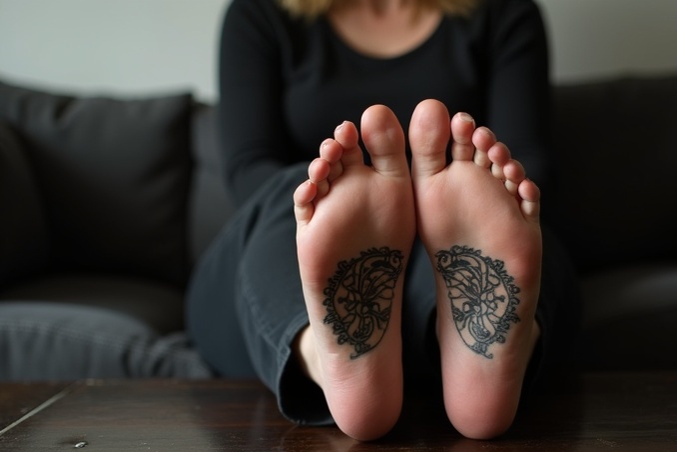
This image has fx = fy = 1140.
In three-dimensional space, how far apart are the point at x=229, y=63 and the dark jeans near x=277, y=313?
About 0.6 metres

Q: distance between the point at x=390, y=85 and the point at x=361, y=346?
About 0.6 metres

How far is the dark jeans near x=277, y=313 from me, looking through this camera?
About 1.1 metres

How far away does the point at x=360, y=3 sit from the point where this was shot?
About 1.7 metres

